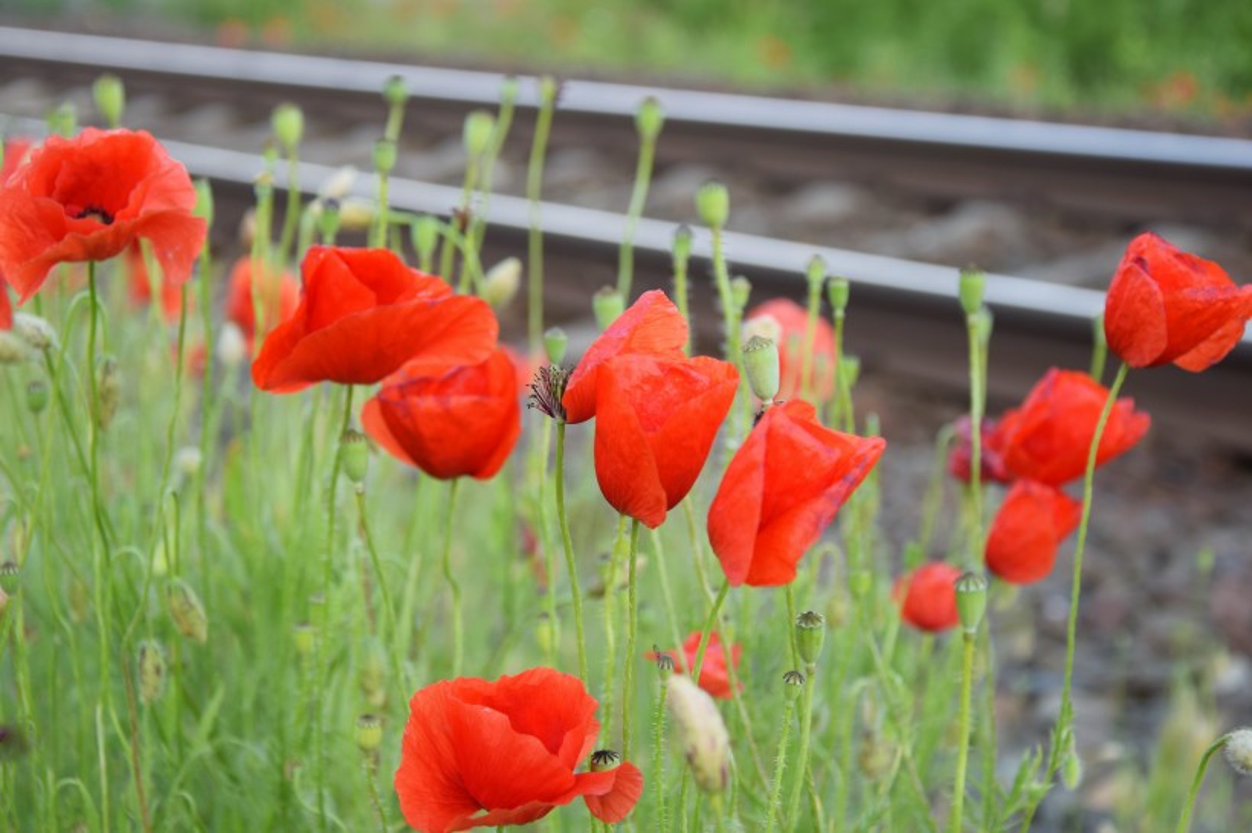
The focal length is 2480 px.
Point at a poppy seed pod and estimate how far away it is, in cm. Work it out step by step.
Position in the image: (700, 734)
Opposite edges: (680, 675), (719, 792)
Apparent span = √((719 - 680)² + (792 - 675)²) = 123 px
True span ≈ 3.0 cm
Distance = focal length × true span / apparent span = 2480 × 3.0 / 123 = 60.5 cm
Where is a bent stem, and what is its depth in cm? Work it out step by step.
Position in the image: (1072, 604)
Opposite edges: (1026, 829), (1122, 362)
Apparent span = √((1122 - 1026)² + (829 - 362)²) = 477 px
True span ≈ 14.7 cm
Distance = focal length × true span / apparent span = 2480 × 14.7 / 477 = 76.4 cm
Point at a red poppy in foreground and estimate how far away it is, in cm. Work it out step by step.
Position in the image: (506, 754)
Opposite edges: (402, 754), (631, 763)
Apparent span = √((631 - 402)² + (763 - 754)²) = 229 px
True span ≈ 6.0 cm
Distance = focal length × true span / apparent span = 2480 × 6.0 / 229 = 65.0 cm
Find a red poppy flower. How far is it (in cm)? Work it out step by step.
Position in the image: (368, 322)
Opposite edges: (267, 337), (487, 307)
Apparent span = √((487 - 267)² + (337 - 307)²) = 222 px
True span ≈ 6.4 cm
Distance = focal length × true span / apparent span = 2480 × 6.4 / 222 = 71.5 cm
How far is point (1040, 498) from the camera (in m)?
0.851
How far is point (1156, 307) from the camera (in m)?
0.743
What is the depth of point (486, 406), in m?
0.761
